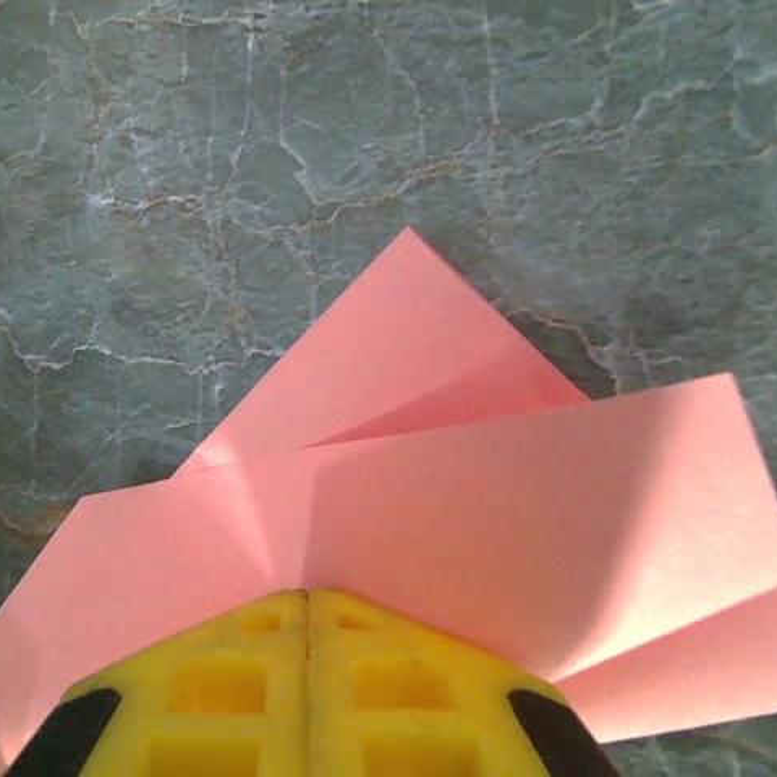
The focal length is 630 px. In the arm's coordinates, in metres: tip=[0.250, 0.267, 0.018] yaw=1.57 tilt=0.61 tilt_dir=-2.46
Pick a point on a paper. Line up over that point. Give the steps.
Paper: pixel (429, 525)
Spot straight below the gripper: (323, 614)
Error right in the image ≈ 0.019 m
Error up in the image ≈ 0.017 m
Image right, in the arm's axes = (cos(yaw), sin(yaw)) = (cos(1.57), sin(1.57)) = (0.001, 1.000)
Image up, in the arm's axes = (-sin(yaw), cos(yaw)) = (-1.000, 0.001)
Move = error right × image right + error up × image up = 0.019 × (0.001, 1.000) + 0.017 × (-1.000, 0.001) = (-0.017, 0.019) m
Goal = tip + move = (0.250, 0.267) + (-0.017, 0.019) = (0.233, 0.286) m
Length of the move = √((-0.017)² + 0.019²) = 0.025 m
Lined up before moving (within 0.02 m)? 0.025 ≥ 0.02, so no
